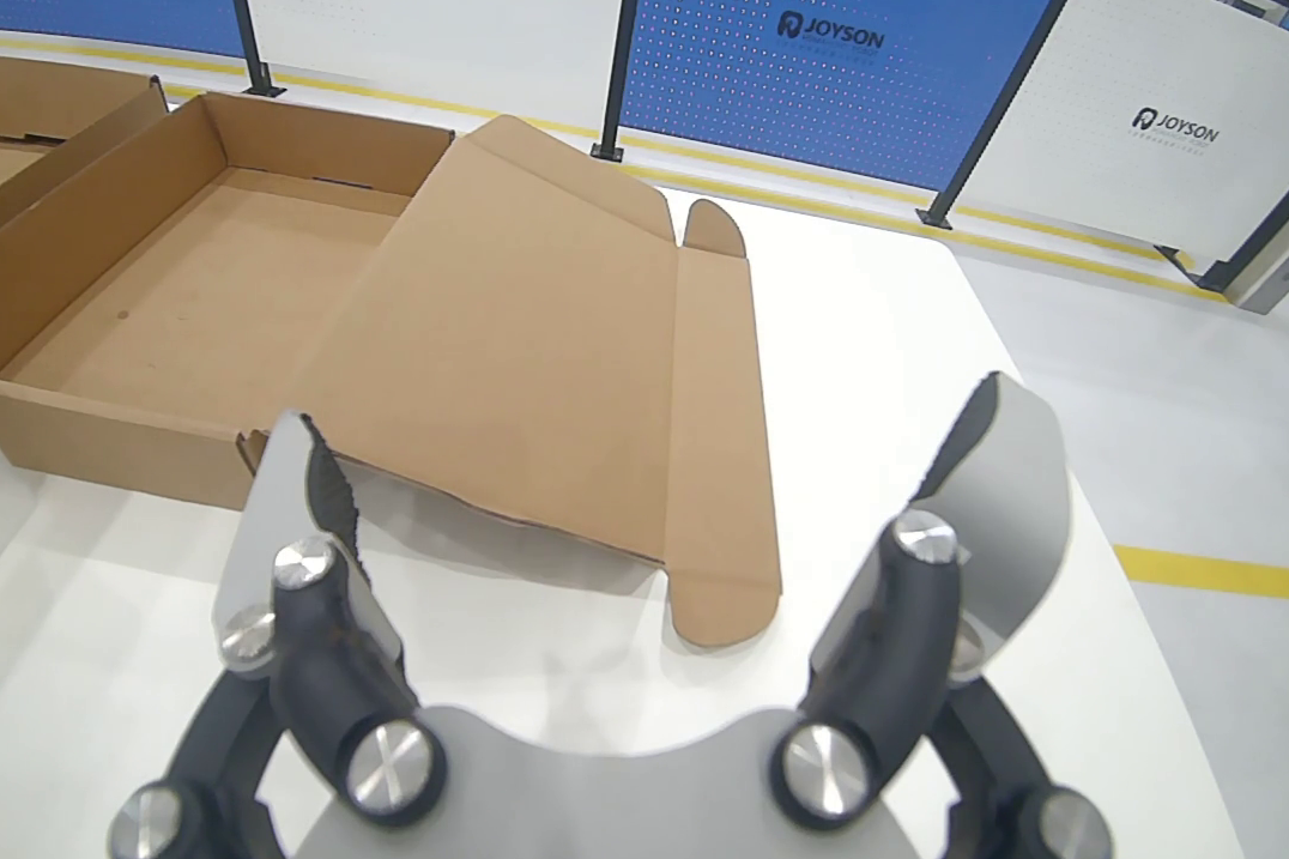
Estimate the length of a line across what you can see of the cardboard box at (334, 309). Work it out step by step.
Actual span ≈ 48.3 cm
Opposite edges: (8, 224), (763, 423)
Span in the image = √((763 − 8)² + (423 − 224)²) = 781 px
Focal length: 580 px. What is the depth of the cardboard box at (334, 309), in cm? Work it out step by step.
Depth = focal length × actual span / span in the image = 580 × 48.3 / 781 = 35.9 cm
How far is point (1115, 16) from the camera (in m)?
1.87
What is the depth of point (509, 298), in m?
0.36
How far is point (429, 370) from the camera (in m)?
0.30
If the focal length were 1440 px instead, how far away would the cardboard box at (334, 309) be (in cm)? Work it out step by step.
Depth = focal length × actual span / span in the image = 1440 × 48.3 / 781 = 89.1 cm
